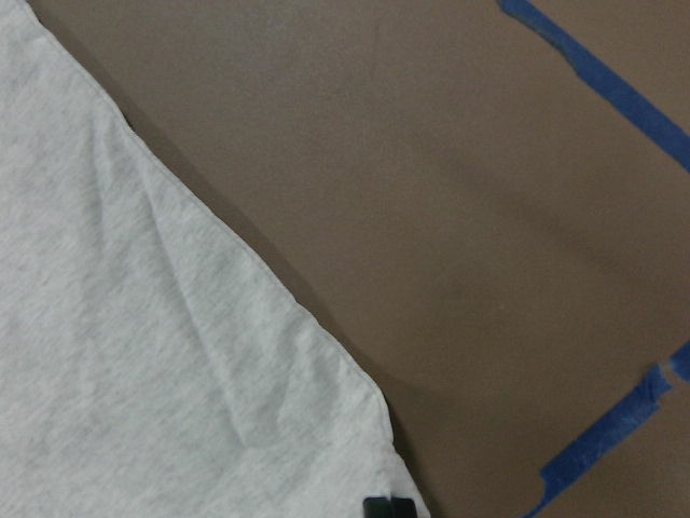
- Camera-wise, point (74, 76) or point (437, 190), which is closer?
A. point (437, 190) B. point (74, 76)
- A.
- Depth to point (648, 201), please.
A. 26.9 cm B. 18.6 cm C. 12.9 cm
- B.
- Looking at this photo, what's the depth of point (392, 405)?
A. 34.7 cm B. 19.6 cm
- B.
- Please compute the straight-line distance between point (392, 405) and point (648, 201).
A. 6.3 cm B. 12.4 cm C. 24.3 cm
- B.
